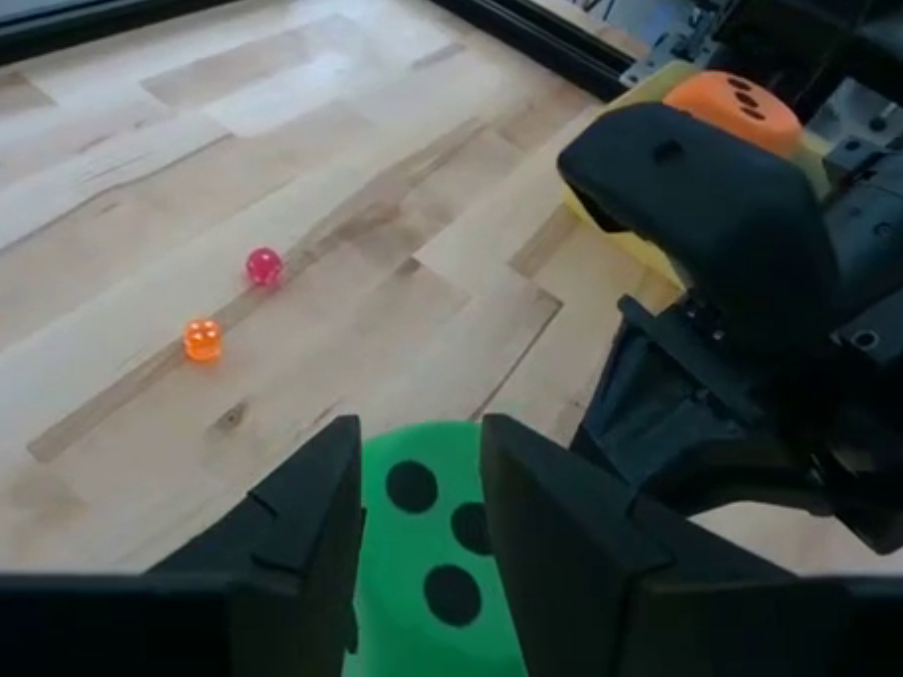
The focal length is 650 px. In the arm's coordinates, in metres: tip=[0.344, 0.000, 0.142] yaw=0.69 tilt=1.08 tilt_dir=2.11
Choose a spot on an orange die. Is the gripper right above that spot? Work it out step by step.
Orange die: pixel (199, 330)
Spot straight below the gripper: (278, 664)
Offset right in the picture ~ -0.051 m
Offset up in the picture ~ 0.135 m
Picture right, in the arm's axes = (cos(yaw), sin(yaw)) = (cos(0.69), sin(0.69)) = (0.771, 0.637)
Picture up, in the arm's axes = (-sin(yaw), cos(yaw)) = (-0.637, 0.771)
Move = offset right * picture right + offset up * picture up = -0.051 * (0.771, 0.637) + 0.135 * (-0.637, 0.771) = (-0.125, 0.072) m
Target = tip + move = (0.344, 0.000) + (-0.125, 0.072) = (0.219, 0.072) m
Distance to move = sqrt((-0.125)**2 + 0.072**2) = 0.144 m
Lined up (within 0.02 m)? 0.144 >= 0.02, so no
